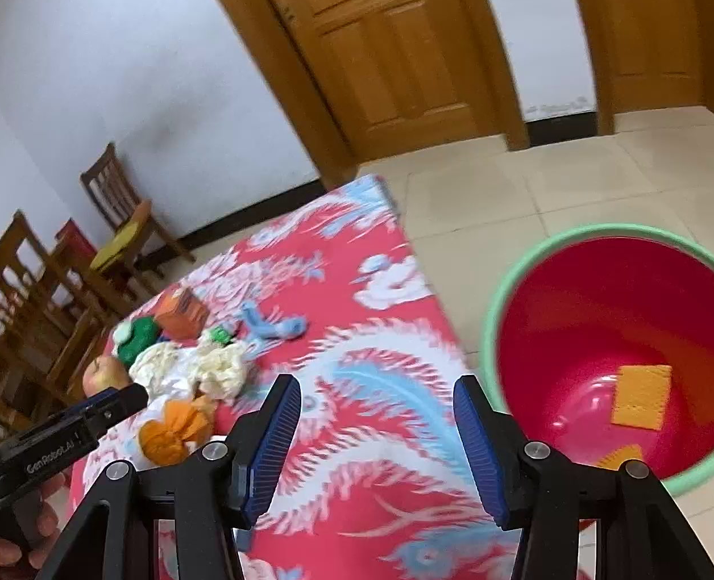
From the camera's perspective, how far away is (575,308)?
1.040 ft

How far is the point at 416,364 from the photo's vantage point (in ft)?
0.79

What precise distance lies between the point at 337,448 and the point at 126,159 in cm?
215.5

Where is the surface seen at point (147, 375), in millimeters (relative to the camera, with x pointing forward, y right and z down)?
(319, -224, 90)

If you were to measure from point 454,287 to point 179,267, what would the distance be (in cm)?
178.9

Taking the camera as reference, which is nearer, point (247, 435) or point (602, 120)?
point (247, 435)

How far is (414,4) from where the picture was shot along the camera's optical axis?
1.13 metres

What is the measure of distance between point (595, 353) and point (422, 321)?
27.3cm

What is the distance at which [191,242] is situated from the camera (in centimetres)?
210.7

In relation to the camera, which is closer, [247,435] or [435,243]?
[247,435]

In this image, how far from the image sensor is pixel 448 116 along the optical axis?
1.52 m

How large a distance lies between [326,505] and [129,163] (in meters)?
2.18

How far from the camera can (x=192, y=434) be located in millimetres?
255

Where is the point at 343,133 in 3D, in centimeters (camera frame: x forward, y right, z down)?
(172.9, -7.9, -82.3)

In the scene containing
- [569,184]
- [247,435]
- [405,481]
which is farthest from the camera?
[569,184]

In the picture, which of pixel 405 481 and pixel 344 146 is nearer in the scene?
pixel 405 481

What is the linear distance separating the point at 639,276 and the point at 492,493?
321mm

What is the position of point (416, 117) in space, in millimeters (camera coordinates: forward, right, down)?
(1567, 284, -852)

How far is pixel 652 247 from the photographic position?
23.7cm

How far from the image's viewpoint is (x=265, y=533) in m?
0.20

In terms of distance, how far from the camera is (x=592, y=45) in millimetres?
898

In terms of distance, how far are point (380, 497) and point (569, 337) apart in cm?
28.6

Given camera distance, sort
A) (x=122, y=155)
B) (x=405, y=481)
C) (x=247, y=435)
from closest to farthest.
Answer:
(x=247, y=435) < (x=405, y=481) < (x=122, y=155)
